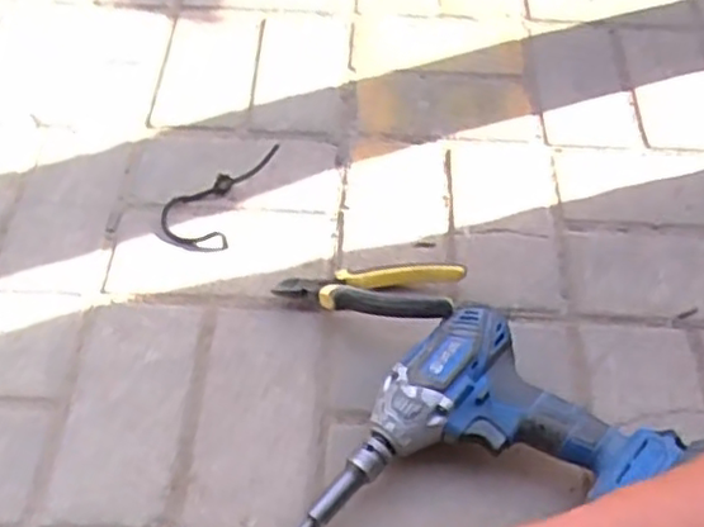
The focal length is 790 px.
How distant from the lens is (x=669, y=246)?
27.87 inches

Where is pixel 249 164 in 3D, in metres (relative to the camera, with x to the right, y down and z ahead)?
(-0.095, -0.092, 0.731)

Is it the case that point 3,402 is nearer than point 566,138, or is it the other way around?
point 3,402

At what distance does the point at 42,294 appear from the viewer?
66.3 cm

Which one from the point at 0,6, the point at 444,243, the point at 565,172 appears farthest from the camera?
the point at 0,6

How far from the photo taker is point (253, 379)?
0.62 m

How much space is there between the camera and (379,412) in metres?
0.56

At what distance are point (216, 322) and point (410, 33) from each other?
43.1 cm

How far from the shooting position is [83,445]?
22.77 inches

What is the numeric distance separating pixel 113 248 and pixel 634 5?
682 mm

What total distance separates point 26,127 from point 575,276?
541mm

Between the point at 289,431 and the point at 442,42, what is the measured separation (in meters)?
0.50

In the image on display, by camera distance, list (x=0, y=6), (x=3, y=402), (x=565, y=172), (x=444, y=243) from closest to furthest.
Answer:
(x=3, y=402)
(x=444, y=243)
(x=565, y=172)
(x=0, y=6)

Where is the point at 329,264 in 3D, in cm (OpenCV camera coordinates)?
(-2.0, 0.1, 68.7)

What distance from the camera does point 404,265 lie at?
2.184 feet

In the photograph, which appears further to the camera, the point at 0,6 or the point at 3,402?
the point at 0,6

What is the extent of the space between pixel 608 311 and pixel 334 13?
0.45 m

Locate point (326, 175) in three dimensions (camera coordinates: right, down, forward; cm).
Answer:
(-2.4, -8.3, 74.5)

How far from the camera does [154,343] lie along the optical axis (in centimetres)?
63.1

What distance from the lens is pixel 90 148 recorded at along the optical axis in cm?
76.1

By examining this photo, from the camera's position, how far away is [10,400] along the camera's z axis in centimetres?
60.1

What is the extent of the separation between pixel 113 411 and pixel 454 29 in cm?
56.0

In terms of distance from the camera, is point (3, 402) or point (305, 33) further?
point (305, 33)
